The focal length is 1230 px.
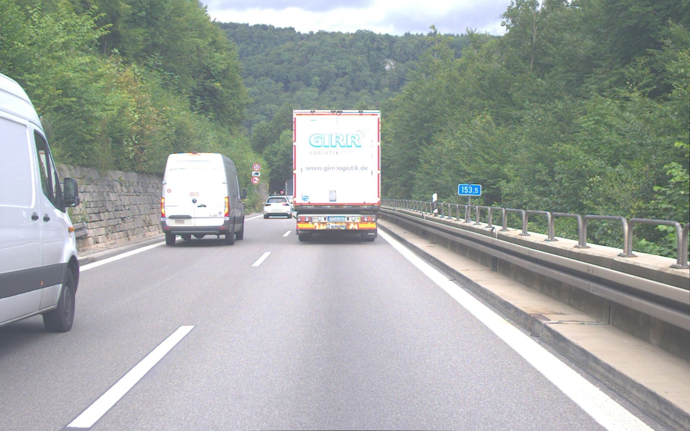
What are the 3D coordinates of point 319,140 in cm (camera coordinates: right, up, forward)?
(-66, 200, 3501)

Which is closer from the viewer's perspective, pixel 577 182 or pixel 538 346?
pixel 538 346

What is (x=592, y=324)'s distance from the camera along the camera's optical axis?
12.5 m

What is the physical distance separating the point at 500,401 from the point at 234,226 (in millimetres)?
24332

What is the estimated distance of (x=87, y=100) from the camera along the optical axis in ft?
113

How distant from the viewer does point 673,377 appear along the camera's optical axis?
926 cm

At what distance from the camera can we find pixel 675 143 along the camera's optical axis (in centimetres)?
2930

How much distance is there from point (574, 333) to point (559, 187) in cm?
3362

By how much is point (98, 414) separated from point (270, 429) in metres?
1.28

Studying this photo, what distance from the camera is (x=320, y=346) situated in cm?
1218

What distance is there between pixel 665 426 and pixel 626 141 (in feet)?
102

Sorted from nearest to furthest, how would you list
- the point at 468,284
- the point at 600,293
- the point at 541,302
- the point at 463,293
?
the point at 600,293, the point at 541,302, the point at 463,293, the point at 468,284

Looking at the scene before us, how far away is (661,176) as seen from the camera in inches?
1220

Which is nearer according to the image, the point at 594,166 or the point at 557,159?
the point at 594,166

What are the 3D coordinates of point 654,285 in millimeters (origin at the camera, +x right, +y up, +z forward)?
(2712, -645, 10707)

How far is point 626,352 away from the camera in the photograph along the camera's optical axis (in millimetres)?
10679

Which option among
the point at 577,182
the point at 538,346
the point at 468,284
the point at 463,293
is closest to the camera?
the point at 538,346

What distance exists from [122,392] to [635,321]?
17.5 feet

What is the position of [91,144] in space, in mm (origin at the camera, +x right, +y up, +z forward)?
(-6881, 1801, 33772)

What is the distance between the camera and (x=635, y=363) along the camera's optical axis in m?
10.0

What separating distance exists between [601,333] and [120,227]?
25231mm

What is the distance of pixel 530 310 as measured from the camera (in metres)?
14.5
